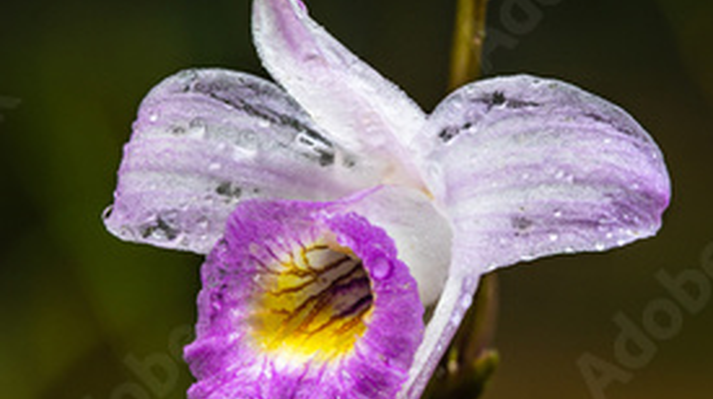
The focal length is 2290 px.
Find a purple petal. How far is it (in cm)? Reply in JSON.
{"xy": [221, 159], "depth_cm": 27.0}
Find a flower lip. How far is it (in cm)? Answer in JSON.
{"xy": [302, 330], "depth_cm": 26.8}
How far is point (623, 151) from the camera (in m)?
0.251
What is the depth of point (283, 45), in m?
0.270
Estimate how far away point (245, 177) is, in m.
0.271
